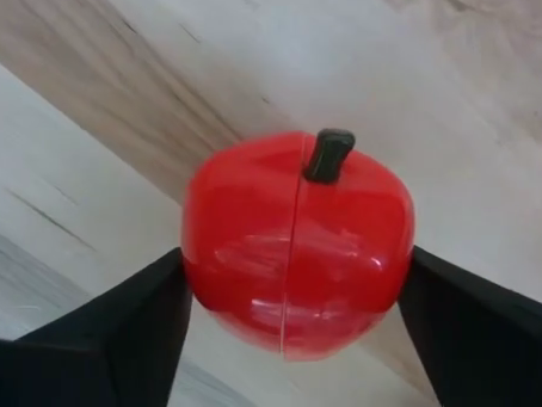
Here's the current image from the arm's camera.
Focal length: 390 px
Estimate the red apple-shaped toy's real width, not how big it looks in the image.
5.3 centimetres

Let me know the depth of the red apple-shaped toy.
7.9 centimetres

